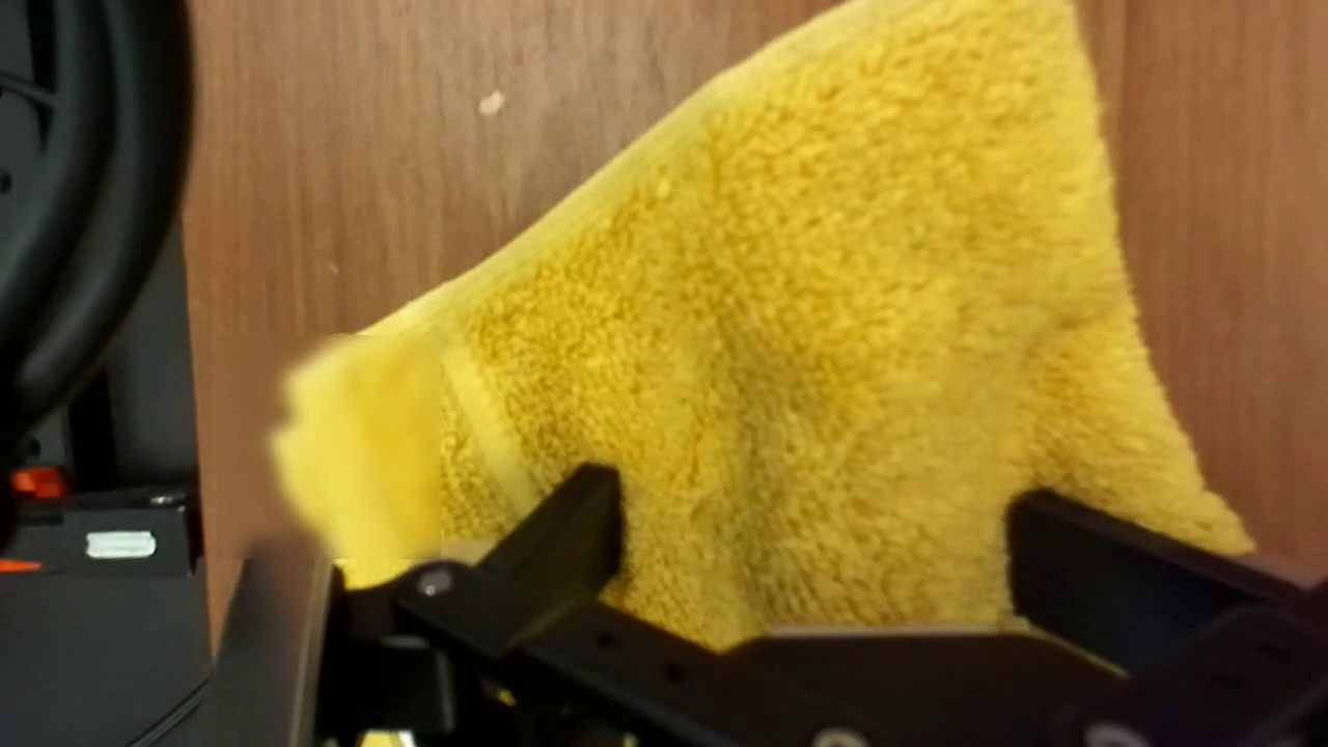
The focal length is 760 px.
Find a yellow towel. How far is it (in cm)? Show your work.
Location: (804, 325)
Opposite edges: (307, 519), (1118, 252)
Size in the image = √((1118 − 307)² + (519 − 252)²) = 854 px
Actual size ≈ 16.5 cm
Distance = focal length × actual size ÷ size in the image = 760 × 16.5 ÷ 854 = 14.7 cm
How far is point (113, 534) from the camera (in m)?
0.188
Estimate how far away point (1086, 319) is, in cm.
13.3
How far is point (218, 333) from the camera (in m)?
0.171
